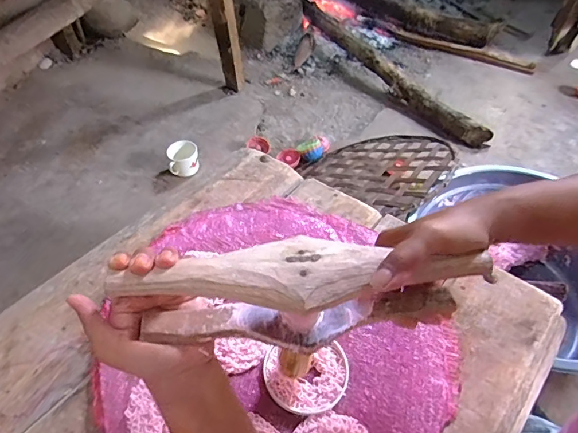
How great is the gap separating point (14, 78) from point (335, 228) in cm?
134.2

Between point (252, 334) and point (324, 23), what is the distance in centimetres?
143.8

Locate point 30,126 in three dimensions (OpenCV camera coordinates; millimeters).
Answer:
(-773, -269, 1253)

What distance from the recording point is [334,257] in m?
0.33

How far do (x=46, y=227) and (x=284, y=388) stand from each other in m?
0.81

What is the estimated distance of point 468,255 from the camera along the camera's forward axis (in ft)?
1.10

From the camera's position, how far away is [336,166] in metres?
1.10

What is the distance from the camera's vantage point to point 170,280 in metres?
0.32

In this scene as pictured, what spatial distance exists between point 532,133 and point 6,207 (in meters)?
1.43

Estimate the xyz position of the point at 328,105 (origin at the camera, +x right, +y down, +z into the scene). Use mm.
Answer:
(124, -351, 1356)

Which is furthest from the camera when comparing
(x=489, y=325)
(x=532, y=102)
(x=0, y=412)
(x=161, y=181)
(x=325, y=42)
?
(x=325, y=42)

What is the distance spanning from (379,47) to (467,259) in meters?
1.42

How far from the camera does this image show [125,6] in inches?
63.26

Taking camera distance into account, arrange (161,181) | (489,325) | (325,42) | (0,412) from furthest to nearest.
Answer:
(325,42) > (161,181) > (489,325) > (0,412)

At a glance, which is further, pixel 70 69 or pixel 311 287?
pixel 70 69

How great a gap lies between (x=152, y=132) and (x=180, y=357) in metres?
1.02

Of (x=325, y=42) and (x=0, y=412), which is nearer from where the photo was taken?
(x=0, y=412)

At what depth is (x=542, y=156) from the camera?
48.07 inches

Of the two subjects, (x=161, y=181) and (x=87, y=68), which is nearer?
(x=161, y=181)

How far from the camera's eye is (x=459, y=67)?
4.786 feet

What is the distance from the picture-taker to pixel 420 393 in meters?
0.45

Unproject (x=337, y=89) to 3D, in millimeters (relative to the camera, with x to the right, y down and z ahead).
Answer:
(156, -413, 1405)

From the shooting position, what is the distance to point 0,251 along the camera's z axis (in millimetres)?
949
